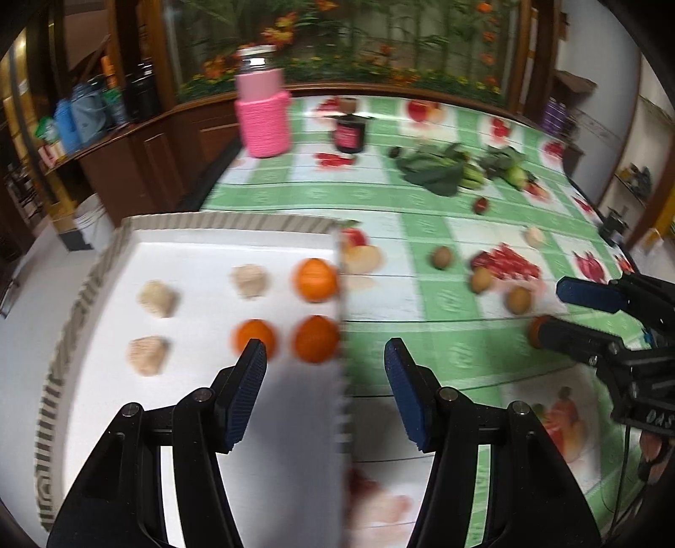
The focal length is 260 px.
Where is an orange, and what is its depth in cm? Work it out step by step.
Pixel: (317, 335)
Opposite edges: (310, 363), (322, 316)
Apparent size = sqrt((322 - 310)**2 + (363 - 316)**2) = 49 px
Physical size ~ 3.1 cm
Distance from the camera = focal length * physical size / apparent size = 260 * 3.1 / 49 = 16.4 cm
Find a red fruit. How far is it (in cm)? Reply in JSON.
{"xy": [355, 236], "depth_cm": 25.9}
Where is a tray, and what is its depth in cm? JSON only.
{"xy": [284, 476], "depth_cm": 12.1}
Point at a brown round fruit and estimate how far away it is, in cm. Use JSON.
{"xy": [481, 278], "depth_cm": 20.1}
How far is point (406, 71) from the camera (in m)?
0.897
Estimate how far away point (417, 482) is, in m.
0.118
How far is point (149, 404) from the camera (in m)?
0.139
